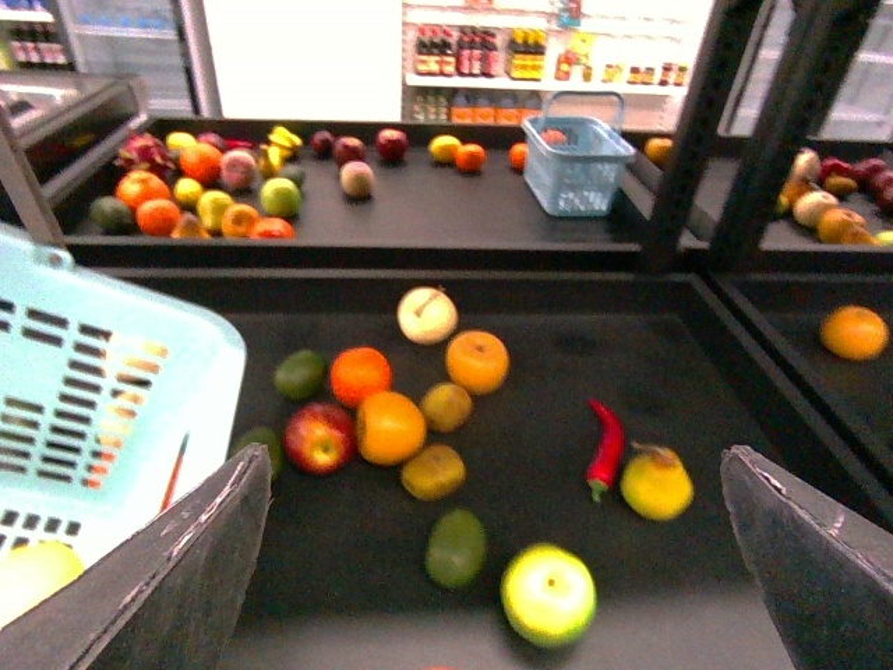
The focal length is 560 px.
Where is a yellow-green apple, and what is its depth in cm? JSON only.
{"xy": [547, 593], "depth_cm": 48.8}
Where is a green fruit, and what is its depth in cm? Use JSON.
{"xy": [456, 549], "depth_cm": 53.8}
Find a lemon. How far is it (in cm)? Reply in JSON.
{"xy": [656, 482], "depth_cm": 60.4}
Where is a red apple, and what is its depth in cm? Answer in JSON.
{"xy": [318, 437], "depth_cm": 62.5}
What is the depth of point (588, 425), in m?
0.754
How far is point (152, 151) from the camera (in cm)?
135.5
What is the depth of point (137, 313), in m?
0.384
